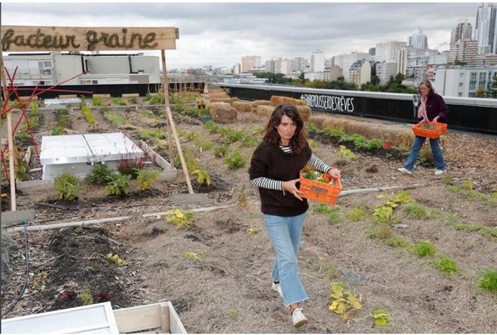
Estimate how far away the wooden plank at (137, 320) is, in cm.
364.8
